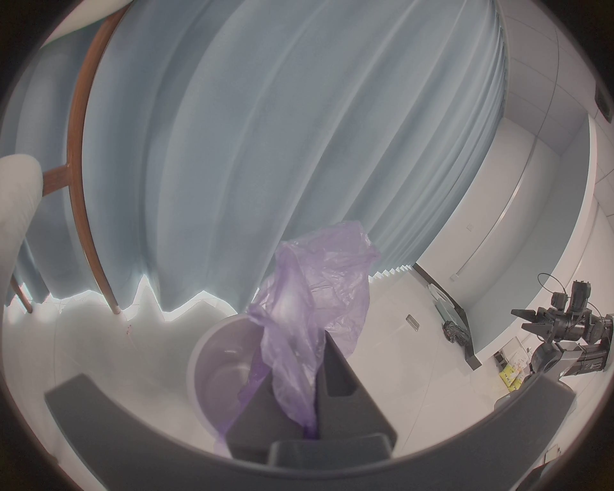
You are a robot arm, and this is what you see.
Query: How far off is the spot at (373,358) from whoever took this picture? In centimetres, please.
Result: 62.6 centimetres
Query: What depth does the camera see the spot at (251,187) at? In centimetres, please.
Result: 28.5 centimetres
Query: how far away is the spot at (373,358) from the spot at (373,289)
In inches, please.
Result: 23.4 inches
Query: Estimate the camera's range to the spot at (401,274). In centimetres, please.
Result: 167.4 centimetres
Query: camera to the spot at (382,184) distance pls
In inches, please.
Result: 19.7 inches
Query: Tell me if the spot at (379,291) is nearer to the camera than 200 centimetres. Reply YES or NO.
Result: YES
